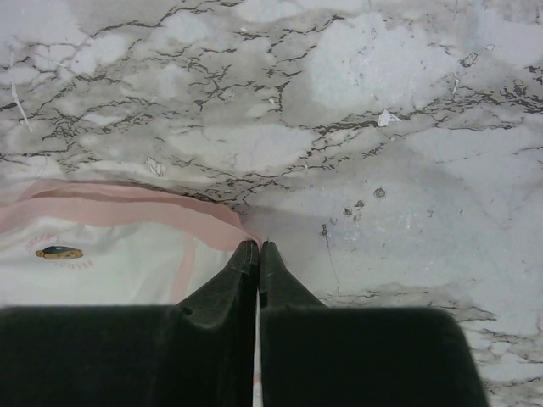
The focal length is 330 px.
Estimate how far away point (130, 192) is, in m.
0.186
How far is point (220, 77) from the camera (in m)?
0.164
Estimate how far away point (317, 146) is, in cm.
16.9
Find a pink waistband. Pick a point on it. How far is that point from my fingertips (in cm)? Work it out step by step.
Where the fingertips would meet: pixel (261, 249), depth ≈ 14.9 cm
Pink waistband: pixel (127, 212), depth ≈ 18.5 cm
Forward = object depth - fingertip depth = 18.5 - 14.9 = 3.6 cm
Right of the fingertips ≈ -7.6 cm
Down from the fingertips ≈ -1.6 cm
Total distance = √(forward² + right² + down²) = √(3.6² + (-7.6)² + (-1.6)²) = 8.6 cm
